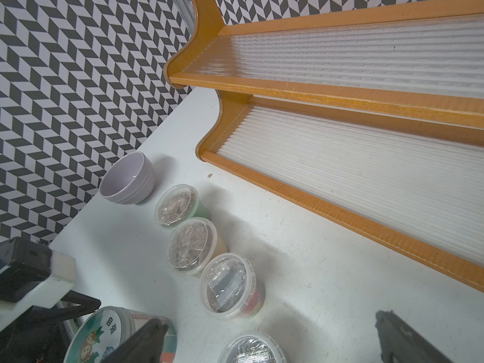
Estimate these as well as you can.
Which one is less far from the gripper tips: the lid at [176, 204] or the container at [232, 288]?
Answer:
The container.
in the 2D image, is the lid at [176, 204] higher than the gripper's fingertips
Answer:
Yes.
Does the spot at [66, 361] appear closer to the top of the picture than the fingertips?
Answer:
No.
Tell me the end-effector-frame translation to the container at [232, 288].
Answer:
3.0 cm to the left, 10.3 cm down, 11.3 cm forward.
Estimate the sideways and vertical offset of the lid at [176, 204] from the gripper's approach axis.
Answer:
13.6 cm to the left, 7.6 cm down.
